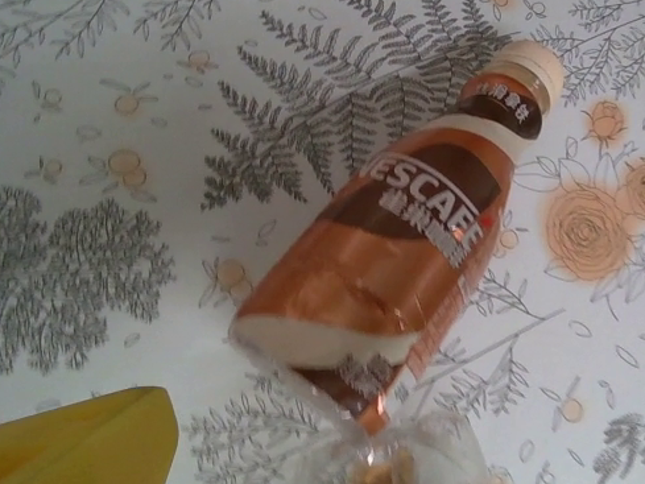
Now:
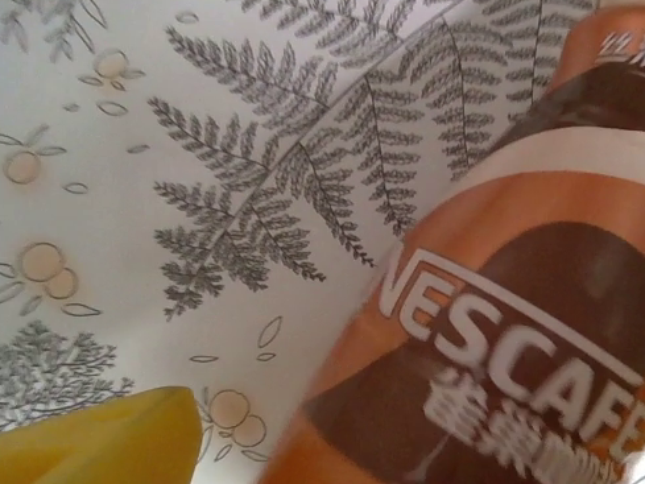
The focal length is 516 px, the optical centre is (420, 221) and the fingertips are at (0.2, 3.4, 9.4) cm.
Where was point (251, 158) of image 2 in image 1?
[274, 126]
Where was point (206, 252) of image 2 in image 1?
[235, 174]
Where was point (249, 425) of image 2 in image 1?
[242, 286]
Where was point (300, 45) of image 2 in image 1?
[314, 70]
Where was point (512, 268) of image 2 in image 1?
[424, 155]
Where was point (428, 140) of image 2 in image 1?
[380, 134]
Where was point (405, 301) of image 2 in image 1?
[372, 169]
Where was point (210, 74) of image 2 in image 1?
[258, 75]
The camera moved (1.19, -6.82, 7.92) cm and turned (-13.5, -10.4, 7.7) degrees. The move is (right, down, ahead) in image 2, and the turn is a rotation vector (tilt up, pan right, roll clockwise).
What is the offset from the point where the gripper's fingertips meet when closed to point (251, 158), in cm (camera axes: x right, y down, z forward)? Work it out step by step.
Match in image 1: (274, 126)
Lens distortion: small
Corrected for the turn = (274, 126) rotated by (13.5, 10.4, -7.7) degrees = (345, 14)
Shift in y = 14 - 158 = -144 px
Pixels from centre = 14 - 221 = -207 px
Depth = (focal length * move down - pixels from centre * move ahead) / shift = (516 * (-6.82) - (-207) * 7.92) / (-144) = (-3519.12 - (-1639.44)) / (-144) = -1879.68 / (-144) = 13.1 cm
Right of the camera = (x - centre x) * depth / focal length = (251 - 420) * 13.1 / 516 = -4.3 cm
Down from the camera = (y - centre y) * depth / focal length = (158 - 221) * 13.1 / 516 = -1.6 cm
From the fingertips = (right, down, depth) - fingertips = (-4.3, -1.6, 13.1) - (0.2, 3.4, 9.4) = (-4.5, -5.0, 3.7) cm
Between the fingers? no
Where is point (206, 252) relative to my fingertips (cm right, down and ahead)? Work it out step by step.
Match in image 1: (235, 174)
Lens distortion: small
Corrected for the turn = (235, 174) rotated by (13.5, 10.4, -7.7) degrees = (317, 71)
Shift in y = 71 - 252 = -181 px
Pixels from centre = 71 - 221 = -150 px
Depth = (focal length * move down - pixels from centre * move ahead) / shift = (516 * (-6.82) - (-150) * 7.92) / (-181) = (-3519.12 - (-1188)) / (-181) = -2331.12 / (-181) = 12.9 cm
Right of the camera = (x - centre x) * depth / focal length = (206 - 420) * 12.9 / 516 = -5.3 cm
Down from the camera = (y - centre y) * depth / focal length = (252 - 221) * 12.9 / 516 = 0.8 cm
From the fingertips = (right, down, depth) - fingertips = (-5.3, 0.8, 12.9) - (0.2, 3.4, 9.4) = (-5.5, -2.6, 3.5) cm
Between the fingers? no
